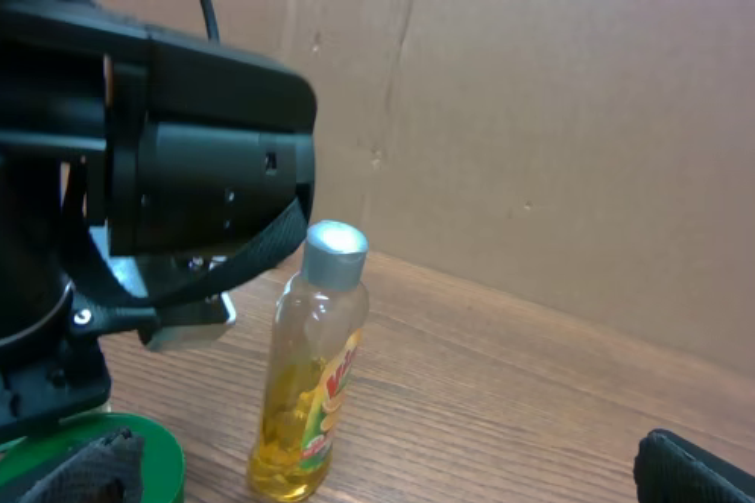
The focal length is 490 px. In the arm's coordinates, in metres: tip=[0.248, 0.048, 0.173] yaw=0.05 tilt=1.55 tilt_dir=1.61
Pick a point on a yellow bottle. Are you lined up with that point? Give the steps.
Yellow bottle: pixel (322, 304)
Spot straight below the gripper: below the picture
Gap right in the picture: about -0.025 m
Gap up in the picture: about 0.138 m
Picture right, in the arm's axes = (cos(yaw), sin(yaw)) = (cos(0.05), sin(0.05)) = (0.999, 0.050)
Picture up, in the arm's axes = (-sin(yaw), cos(yaw)) = (-0.050, 0.999)
Move = gap right * picture right + gap up * picture up = -0.025 * (0.999, 0.050) + 0.138 * (-0.050, 0.999) = (-0.032, 0.137) m
Goal = tip + move = (0.248, 0.048) + (-0.032, 0.137) = (0.216, 0.185) m
Distance to move = sqrt((-0.032)^2 + 0.137^2) = 0.141 m
Lined up (within 0.02 m)? 0.141 >= 0.02, so no
